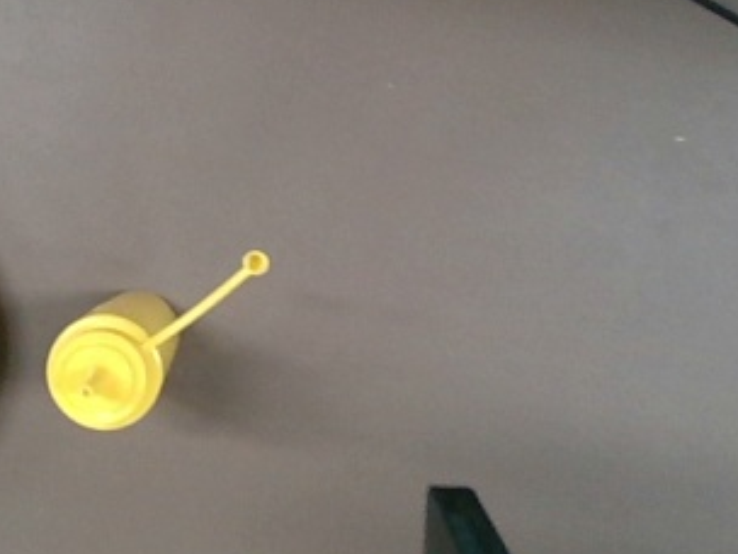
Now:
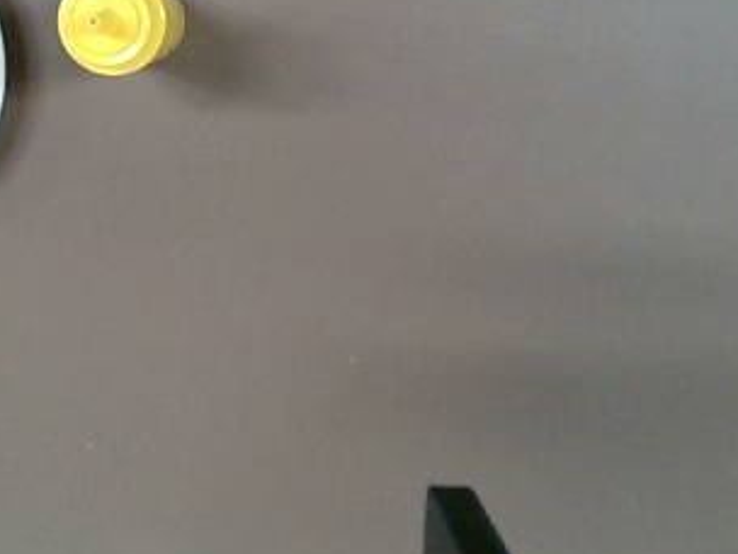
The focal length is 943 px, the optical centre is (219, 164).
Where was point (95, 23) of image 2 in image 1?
[88, 384]
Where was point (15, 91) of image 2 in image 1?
out of view
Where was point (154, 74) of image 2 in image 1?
hidden
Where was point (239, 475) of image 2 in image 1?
out of view
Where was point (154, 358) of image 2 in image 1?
out of view
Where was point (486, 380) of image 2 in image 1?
out of view
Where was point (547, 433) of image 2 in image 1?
out of view
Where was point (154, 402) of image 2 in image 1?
out of view
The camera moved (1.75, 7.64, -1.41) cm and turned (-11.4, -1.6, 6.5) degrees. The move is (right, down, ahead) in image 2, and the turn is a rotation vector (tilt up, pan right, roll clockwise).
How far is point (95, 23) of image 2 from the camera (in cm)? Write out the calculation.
Same point in image 1: (88, 384)
Lens distortion: small
Without the rotation = (88, 384) rotated by (11.4, 1.6, -6.5) degrees = (132, 204)
Disparity in y = 204 - 23 = 181 px
Pixels from centre = 204 - 164 = 40 px
Depth = (focal length × move down - pixels from centre × move ahead) / disparity = (943 × 7.64 - 40 × (-1.41)) / 181 = (7204.52 - (-56.4)) / 181 = 7260.92 / 181 = 40.1 cm
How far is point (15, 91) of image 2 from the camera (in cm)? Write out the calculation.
Same point in image 1: out of view, so can't triangulate
Depth ≈ 55.9 cm
